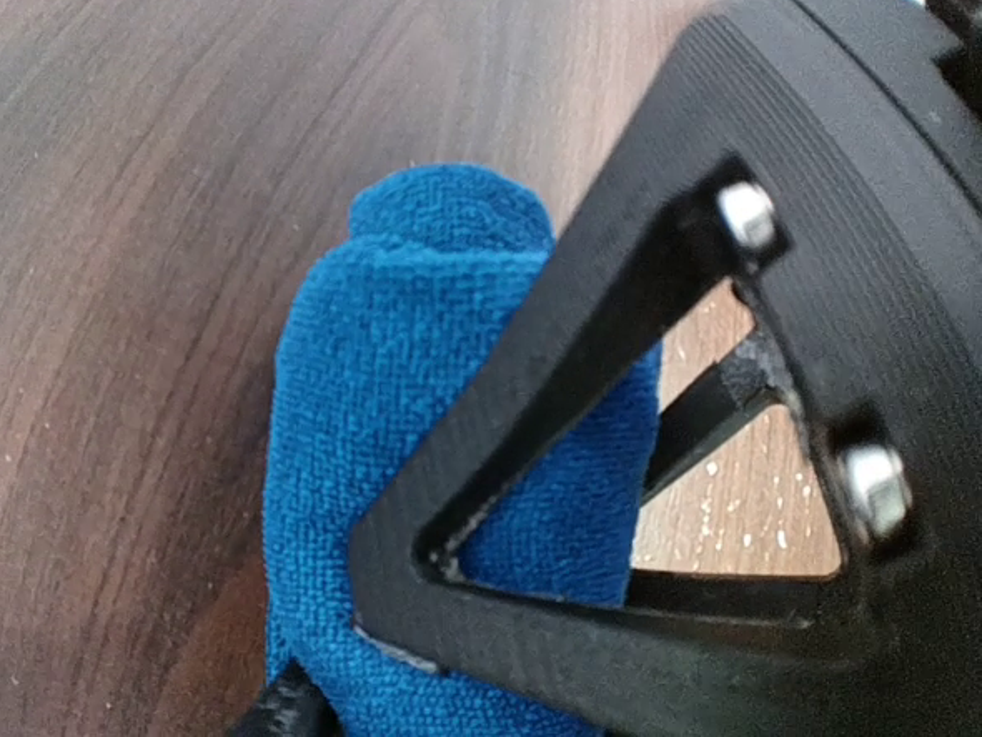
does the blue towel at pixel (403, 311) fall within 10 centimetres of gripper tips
Yes.
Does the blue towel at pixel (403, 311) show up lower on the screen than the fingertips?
No.
